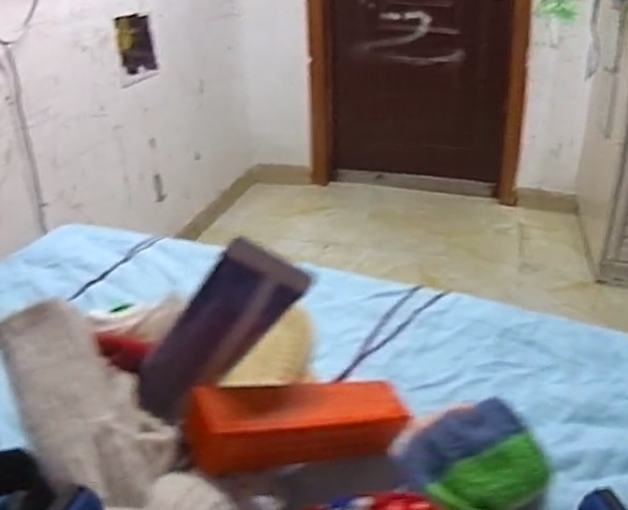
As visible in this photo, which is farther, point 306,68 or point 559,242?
point 306,68

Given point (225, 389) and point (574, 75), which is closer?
point (225, 389)

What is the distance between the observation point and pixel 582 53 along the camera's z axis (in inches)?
79.98

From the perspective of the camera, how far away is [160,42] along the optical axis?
1.798 m

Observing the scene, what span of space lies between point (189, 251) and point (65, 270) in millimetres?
96

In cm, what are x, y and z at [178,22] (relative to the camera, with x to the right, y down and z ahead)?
(-47.9, -83.3, 189.0)

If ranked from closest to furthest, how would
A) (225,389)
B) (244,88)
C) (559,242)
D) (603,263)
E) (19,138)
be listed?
(225,389), (19,138), (603,263), (559,242), (244,88)

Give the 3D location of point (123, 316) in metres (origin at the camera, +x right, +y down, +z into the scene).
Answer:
(-0.085, 0.026, 0.247)

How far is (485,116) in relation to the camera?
7.609 feet

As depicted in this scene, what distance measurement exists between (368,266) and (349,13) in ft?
3.697

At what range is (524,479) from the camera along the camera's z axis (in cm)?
19.4

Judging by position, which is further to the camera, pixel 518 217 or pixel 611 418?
pixel 518 217

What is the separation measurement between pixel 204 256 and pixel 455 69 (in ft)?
6.972

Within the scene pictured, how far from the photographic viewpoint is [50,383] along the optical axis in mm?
180

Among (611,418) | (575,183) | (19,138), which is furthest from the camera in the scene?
(575,183)

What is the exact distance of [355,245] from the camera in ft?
6.834

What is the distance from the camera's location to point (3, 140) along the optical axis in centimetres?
118.6

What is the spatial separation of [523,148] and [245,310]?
2.332 m

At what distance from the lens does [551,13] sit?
2.004 metres

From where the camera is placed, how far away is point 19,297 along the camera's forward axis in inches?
14.80

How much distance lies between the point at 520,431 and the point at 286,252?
1.857m

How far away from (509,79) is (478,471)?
2.287 metres

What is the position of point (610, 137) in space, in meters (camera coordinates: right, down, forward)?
(0.980, -0.424, 1.726)
